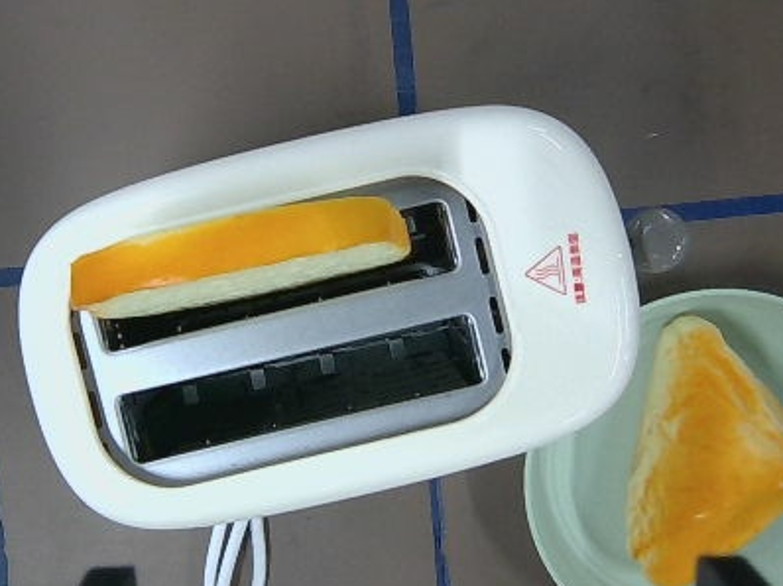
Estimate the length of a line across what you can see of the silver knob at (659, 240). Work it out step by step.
Real size ~ 2.4 cm
Opposite edges: (654, 210), (665, 272)
Apparent size = sqrt((665 - 654)**2 + (272 - 210)**2) = 63 px
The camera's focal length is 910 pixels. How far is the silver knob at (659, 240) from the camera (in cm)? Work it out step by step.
Depth = focal length * real size / apparent size = 910 * 2.4 / 63 = 34.7 cm
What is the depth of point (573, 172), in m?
0.317
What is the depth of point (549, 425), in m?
0.322
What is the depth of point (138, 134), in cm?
47.3
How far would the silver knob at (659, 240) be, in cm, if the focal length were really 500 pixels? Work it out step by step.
Depth = focal length * real size / apparent size = 500 * 2.4 / 63 = 19.0 cm
